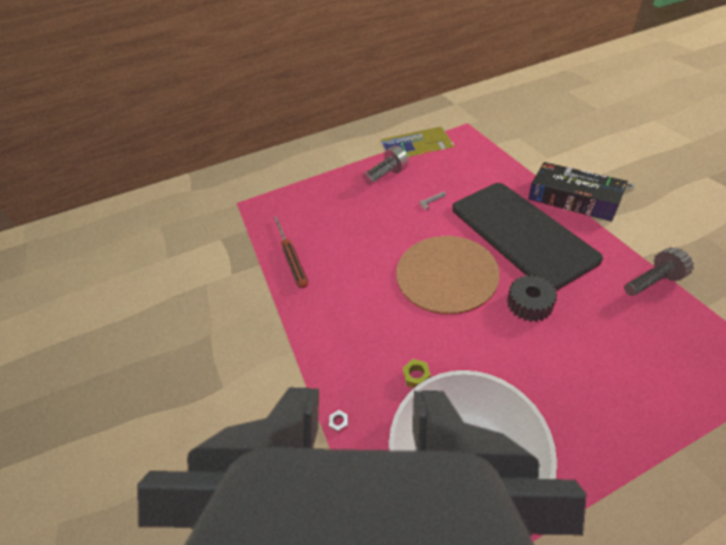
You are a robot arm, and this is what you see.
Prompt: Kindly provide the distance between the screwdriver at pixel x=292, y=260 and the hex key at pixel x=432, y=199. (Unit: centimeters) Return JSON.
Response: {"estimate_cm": 16.9}

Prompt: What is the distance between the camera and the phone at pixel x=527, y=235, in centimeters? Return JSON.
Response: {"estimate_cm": 41.0}

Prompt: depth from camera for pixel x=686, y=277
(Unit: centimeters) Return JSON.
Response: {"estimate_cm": 36.6}

